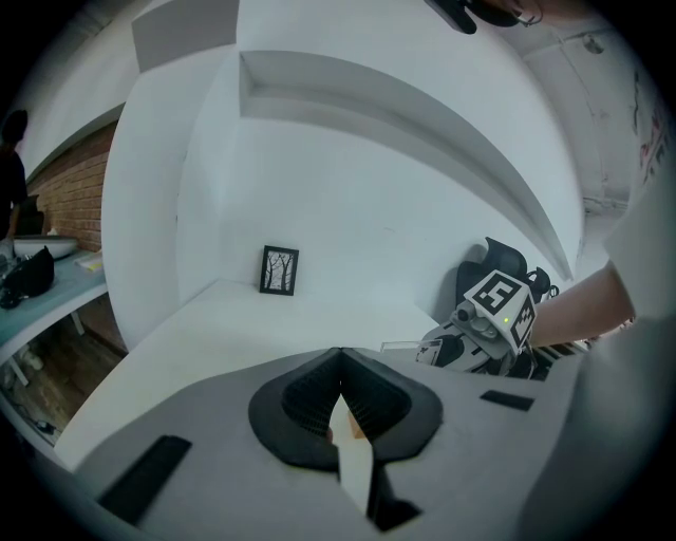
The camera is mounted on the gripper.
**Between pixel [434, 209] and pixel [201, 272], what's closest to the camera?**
Pixel [201, 272].

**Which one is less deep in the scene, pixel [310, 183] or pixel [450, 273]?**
Pixel [310, 183].

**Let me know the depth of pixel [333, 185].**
478 mm.

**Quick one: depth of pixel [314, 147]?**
432 mm.

